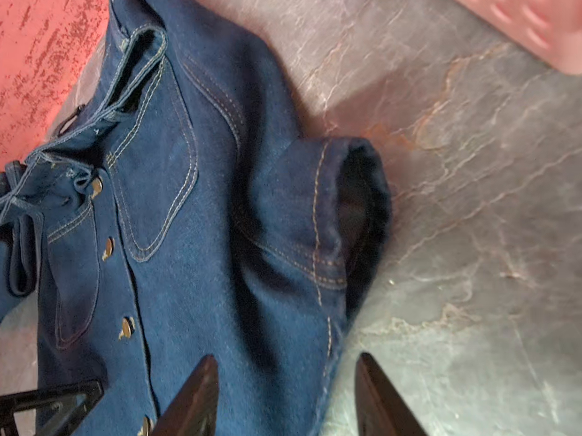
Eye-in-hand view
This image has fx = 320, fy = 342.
Let me know the depth of the side hem at (328, 346).
0.150 m.
Taking depth into account, what's the distance between the point at (432, 204) and the point at (260, 305)?
0.095 m.
Please tell me the depth of the point at (428, 181) as seen from the camera.
0.142 m.
Need depth of the point at (212, 263) from the camera.
0.179 m.
How far into the scene is the point at (407, 79), counting from the camera?
0.148 m.
